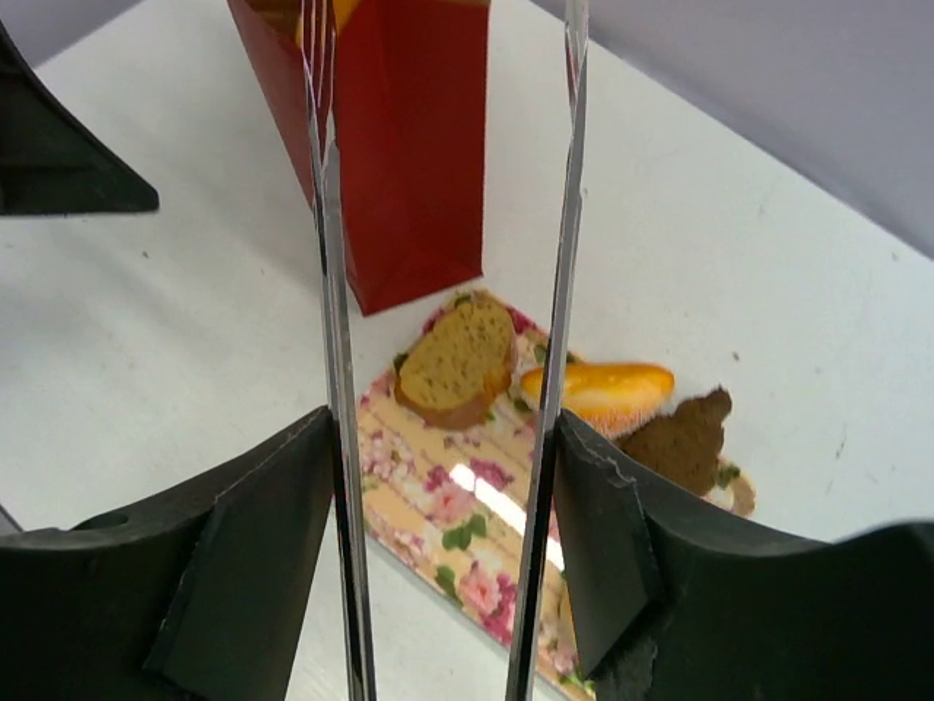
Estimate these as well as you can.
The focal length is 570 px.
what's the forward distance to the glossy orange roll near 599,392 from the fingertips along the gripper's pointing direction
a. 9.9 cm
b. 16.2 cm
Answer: b.
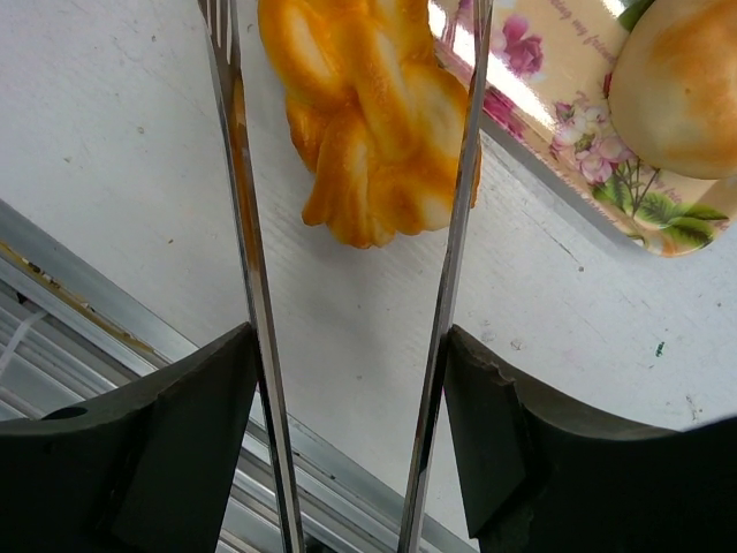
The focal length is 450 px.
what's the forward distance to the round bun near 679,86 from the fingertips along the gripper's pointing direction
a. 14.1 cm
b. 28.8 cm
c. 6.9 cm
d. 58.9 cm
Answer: c.
